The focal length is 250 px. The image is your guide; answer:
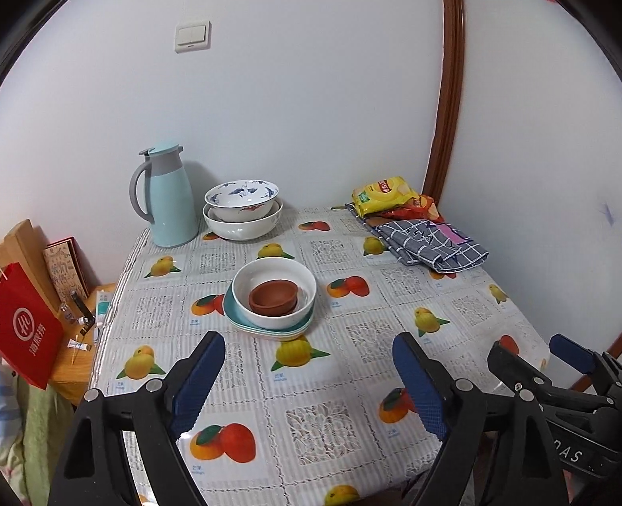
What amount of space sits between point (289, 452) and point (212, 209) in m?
0.499

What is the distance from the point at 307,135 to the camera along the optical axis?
2.087 feet

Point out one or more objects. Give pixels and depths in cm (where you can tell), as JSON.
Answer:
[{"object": "blue-patterned bowl", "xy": [241, 195], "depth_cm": 63.3}, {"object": "checked cloth", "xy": [428, 241]}, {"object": "larger white bowl", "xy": [243, 227], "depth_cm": 50.6}, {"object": "light blue thermos jug", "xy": [169, 199], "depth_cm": 47.2}, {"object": "brown bowl", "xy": [273, 297], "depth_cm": 34.6}, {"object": "red bag", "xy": [24, 331]}]

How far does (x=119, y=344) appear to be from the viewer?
0.295 metres

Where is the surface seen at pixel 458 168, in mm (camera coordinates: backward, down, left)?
(-713, -306, -517)

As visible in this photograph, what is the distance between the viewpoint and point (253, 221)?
50.4 cm

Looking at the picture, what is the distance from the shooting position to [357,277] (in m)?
0.481

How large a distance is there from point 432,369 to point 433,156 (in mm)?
893

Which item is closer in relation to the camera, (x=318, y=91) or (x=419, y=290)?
(x=419, y=290)

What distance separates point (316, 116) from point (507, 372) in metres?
0.692

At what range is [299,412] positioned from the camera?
259mm

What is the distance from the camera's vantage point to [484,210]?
2.088ft

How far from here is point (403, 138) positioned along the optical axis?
0.723m

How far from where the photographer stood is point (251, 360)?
0.319 meters

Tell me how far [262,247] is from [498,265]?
701 millimetres

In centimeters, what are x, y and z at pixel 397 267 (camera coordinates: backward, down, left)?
(-52.4, 3.0, -19.3)

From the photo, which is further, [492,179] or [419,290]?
[492,179]

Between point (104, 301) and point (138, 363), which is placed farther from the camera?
point (104, 301)
